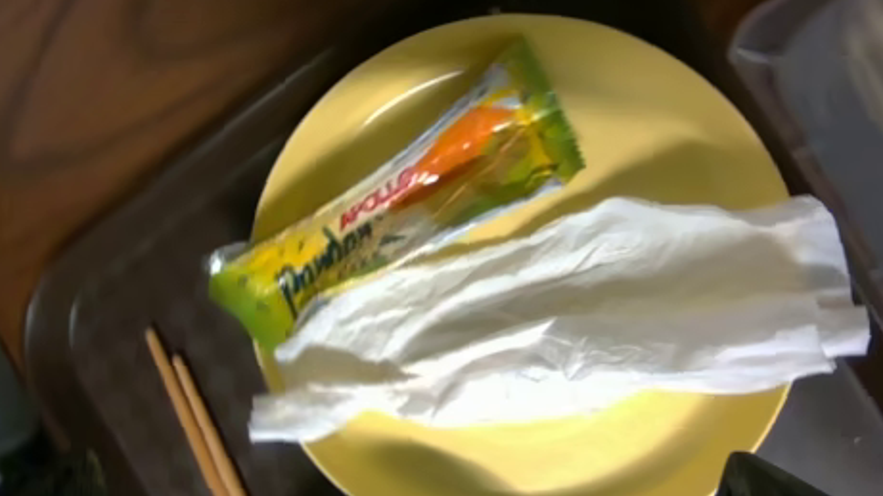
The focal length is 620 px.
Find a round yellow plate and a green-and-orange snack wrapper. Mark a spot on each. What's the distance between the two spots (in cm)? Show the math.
Round yellow plate: at (562, 483), depth ~ 23.0 cm
Green-and-orange snack wrapper: at (399, 207), depth ~ 21.9 cm
Offset in the image plane ~ 11.8 cm
Depth offset = 23.0 - 21.9 = 1.1 cm
Total distance = sqrt(offset in the image plane**2 + depth offset**2) = sqrt(11.8**2 + 1.1**2) = 11.9 cm
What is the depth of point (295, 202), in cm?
22.7
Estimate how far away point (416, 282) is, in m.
0.227
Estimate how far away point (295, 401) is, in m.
0.219
